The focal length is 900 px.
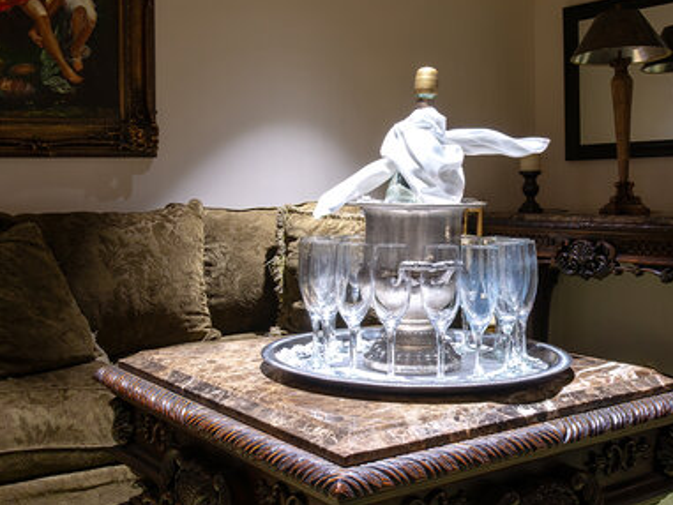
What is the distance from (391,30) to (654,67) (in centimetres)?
118

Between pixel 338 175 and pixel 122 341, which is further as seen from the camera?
pixel 338 175

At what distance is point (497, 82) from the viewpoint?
4.54 meters

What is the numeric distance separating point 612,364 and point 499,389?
347mm

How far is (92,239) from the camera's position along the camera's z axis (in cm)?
299

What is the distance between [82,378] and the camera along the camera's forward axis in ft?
7.94

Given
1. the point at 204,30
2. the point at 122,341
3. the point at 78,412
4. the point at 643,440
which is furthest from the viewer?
the point at 204,30

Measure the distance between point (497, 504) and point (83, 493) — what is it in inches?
52.4

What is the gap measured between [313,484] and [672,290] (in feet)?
10.9

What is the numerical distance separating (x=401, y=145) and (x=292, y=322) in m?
1.61

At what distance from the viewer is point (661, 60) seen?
3.84m

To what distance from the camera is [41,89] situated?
3174mm

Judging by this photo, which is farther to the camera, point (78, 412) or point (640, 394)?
point (78, 412)

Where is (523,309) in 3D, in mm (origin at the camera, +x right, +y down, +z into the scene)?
(325, 99, 1575)

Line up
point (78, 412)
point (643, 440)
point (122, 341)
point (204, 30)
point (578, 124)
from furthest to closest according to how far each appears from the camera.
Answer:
point (578, 124), point (204, 30), point (122, 341), point (78, 412), point (643, 440)

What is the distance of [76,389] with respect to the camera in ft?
7.65

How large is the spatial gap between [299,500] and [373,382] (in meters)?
0.27

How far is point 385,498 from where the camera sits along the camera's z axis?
1.11m

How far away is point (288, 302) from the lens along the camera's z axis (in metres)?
3.19

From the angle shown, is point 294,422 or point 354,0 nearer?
point 294,422

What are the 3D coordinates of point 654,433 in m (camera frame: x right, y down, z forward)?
(0.51, 0.29, 1.48)

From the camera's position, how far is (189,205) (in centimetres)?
332

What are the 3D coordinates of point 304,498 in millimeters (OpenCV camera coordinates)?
(-41, 313, 1159)
